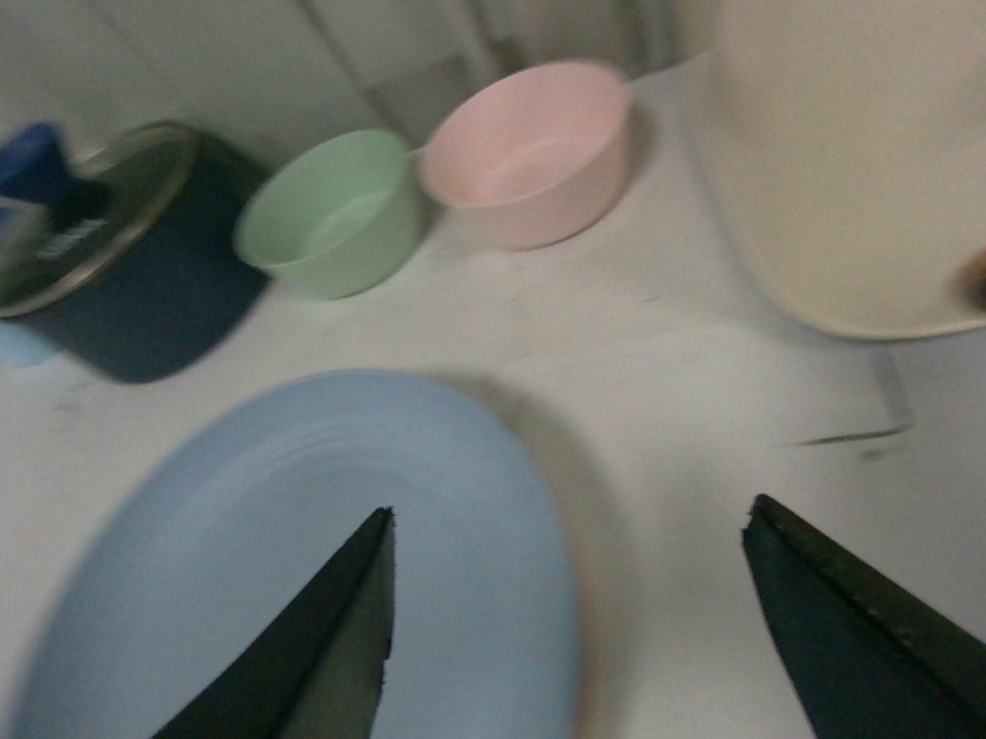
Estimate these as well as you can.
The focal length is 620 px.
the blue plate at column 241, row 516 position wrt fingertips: 12.9 cm left, then 13.4 cm down, then 14.2 cm forward
